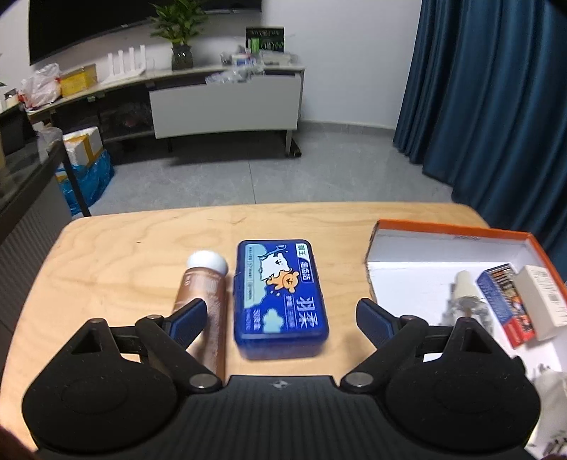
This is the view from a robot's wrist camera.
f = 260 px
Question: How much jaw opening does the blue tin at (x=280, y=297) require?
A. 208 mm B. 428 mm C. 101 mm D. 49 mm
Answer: D

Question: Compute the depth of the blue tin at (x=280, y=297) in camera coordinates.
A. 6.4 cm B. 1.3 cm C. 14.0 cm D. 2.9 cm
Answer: C

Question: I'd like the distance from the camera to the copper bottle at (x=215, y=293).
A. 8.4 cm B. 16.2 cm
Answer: B

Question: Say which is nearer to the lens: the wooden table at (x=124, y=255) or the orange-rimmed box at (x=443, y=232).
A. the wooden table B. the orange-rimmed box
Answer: B

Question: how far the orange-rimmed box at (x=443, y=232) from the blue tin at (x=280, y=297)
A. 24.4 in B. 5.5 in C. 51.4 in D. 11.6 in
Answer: B

